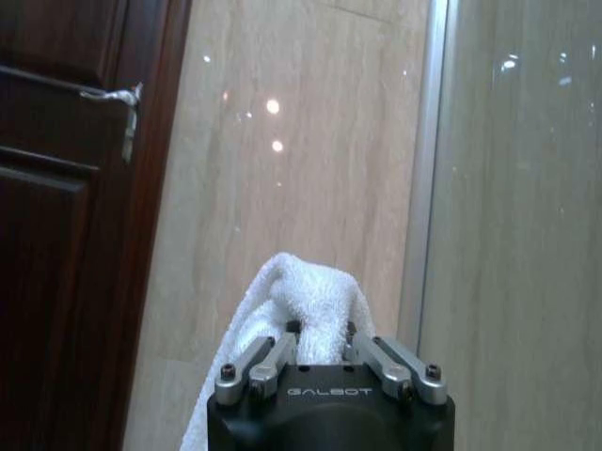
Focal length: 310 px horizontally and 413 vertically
What distance is the spot at pixel [254, 24] from the camera at?
64.4 centimeters
Please report the distance between the lens and the spot at pixel [557, 372].
62.5 centimeters
What's the depth of the spot at pixel [6, 285] in this frame?
66.2 centimeters
Range to the spot at pixel [99, 333]?
66.7 centimeters
